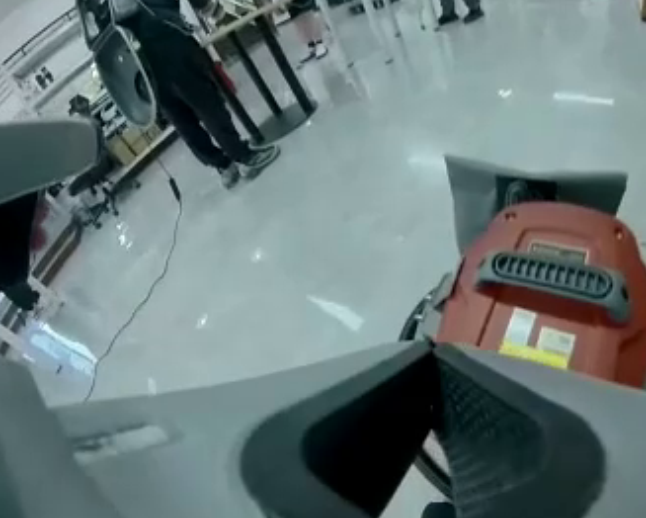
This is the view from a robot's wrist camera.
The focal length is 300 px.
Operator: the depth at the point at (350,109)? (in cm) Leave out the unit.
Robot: 170.7
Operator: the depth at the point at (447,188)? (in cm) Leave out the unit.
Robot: 93.1
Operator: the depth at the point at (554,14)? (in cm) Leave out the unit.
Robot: 129.5
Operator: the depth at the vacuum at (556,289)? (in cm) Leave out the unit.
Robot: 18.7
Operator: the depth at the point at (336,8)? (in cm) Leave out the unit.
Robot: 456.4
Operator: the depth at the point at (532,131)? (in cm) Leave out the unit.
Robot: 84.4
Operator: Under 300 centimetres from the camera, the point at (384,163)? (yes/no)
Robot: yes
